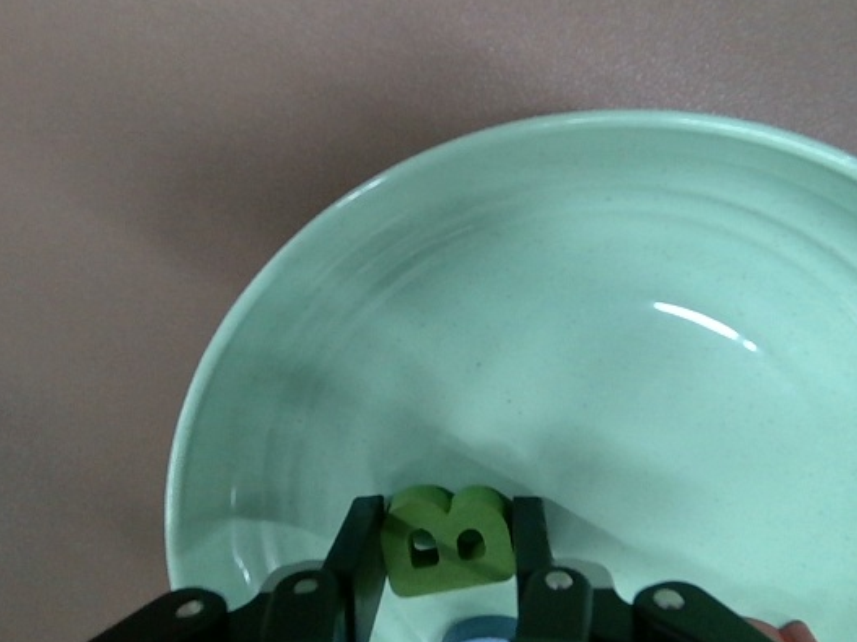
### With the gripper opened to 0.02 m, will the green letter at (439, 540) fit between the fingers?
no

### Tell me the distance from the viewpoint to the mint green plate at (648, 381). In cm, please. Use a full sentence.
Along the camera's viewing axis, the mint green plate at (648, 381) is 14.8 cm out.

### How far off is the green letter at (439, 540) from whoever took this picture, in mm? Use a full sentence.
In this image, the depth of the green letter at (439, 540) is roughly 147 mm.

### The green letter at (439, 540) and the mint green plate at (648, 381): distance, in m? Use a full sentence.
In the real scene, the green letter at (439, 540) and the mint green plate at (648, 381) are separated by 0.061 m, point to point.

